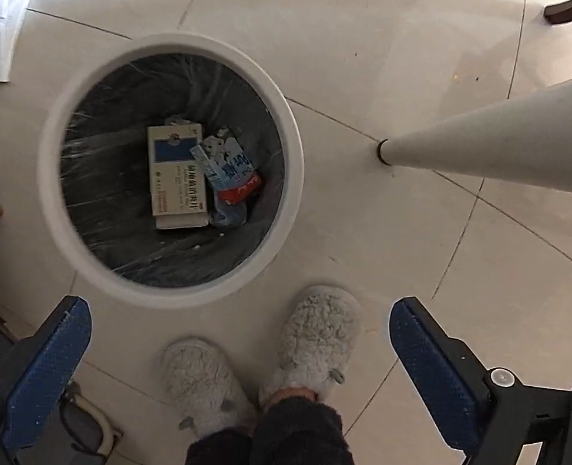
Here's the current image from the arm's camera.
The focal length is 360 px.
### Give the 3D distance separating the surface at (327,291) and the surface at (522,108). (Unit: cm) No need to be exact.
Approx. 43 centimetres.

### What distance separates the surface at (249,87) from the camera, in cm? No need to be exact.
Approx. 30 centimetres.

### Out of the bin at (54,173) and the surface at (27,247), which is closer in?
The bin at (54,173).

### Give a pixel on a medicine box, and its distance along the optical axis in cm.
(178,180), 46 centimetres

